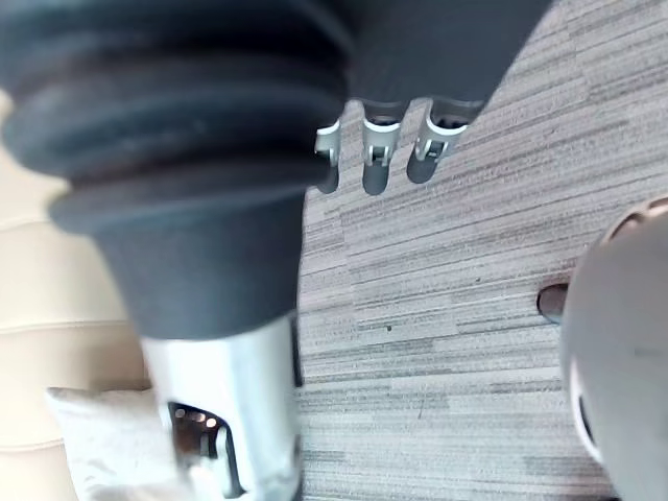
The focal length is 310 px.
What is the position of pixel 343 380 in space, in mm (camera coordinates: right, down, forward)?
(37, 242, 644)

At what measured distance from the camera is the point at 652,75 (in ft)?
1.48

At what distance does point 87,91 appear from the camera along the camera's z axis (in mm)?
37

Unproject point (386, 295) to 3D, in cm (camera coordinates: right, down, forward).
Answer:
(12.0, 6.5, 61.7)

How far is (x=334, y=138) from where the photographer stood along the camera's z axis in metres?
0.13

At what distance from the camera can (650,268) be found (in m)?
0.15

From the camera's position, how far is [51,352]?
518 millimetres

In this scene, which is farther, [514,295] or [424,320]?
[424,320]

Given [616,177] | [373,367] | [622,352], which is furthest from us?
[373,367]

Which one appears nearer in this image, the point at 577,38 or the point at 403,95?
the point at 403,95

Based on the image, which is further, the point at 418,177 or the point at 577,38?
the point at 577,38

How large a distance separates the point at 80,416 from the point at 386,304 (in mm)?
524

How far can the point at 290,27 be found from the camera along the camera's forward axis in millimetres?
42

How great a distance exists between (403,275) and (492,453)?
1.076ft

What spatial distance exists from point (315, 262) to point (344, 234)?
9.2 centimetres

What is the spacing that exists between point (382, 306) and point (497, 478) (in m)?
0.33

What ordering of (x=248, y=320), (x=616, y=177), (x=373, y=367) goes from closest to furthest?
1. (x=248, y=320)
2. (x=616, y=177)
3. (x=373, y=367)

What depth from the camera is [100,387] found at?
21.36 inches

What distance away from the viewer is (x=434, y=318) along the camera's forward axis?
572mm

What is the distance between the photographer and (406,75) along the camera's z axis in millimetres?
61

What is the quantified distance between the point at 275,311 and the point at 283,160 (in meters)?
0.03

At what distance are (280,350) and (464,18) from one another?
0.07 m

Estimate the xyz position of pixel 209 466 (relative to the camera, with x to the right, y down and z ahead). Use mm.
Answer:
(-23, 39, 60)
